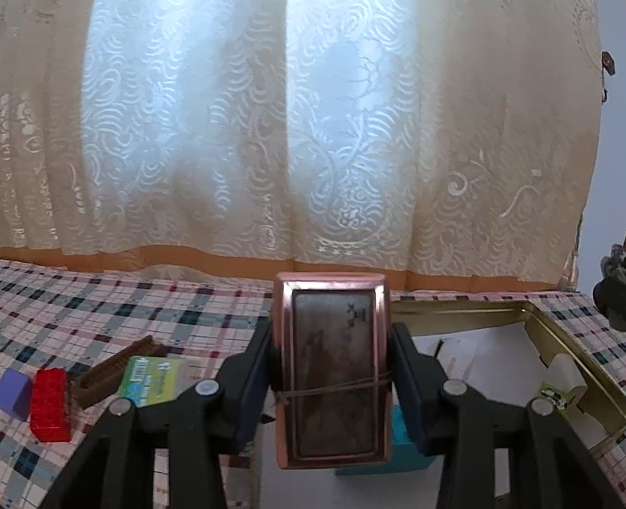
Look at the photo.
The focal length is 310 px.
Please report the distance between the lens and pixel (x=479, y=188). 33.4 cm.
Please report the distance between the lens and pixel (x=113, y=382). 19.1 cm.
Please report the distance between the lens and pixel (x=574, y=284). 42.9 cm.
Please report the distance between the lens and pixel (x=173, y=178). 35.0 cm.
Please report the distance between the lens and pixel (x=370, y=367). 9.8 cm.
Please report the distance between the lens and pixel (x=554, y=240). 36.5 cm.
